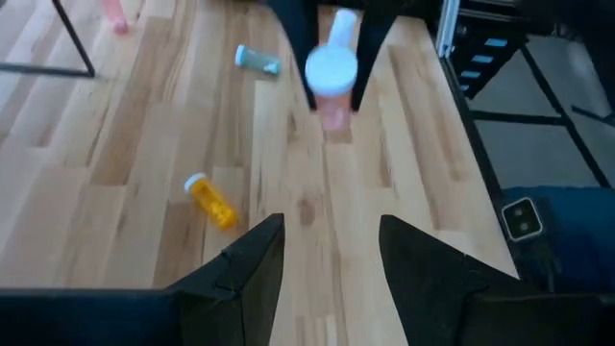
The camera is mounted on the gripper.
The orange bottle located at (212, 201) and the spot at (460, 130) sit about thirty-six centimetres from each other.
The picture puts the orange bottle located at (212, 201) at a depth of thirty-three centimetres.
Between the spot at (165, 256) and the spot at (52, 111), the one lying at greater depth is the spot at (52, 111).
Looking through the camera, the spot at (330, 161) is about thirty-nine centimetres away.
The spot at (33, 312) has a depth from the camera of three centimetres.
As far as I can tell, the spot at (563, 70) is two hundred eleven centimetres from the camera.
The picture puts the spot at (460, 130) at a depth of forty-six centimetres.
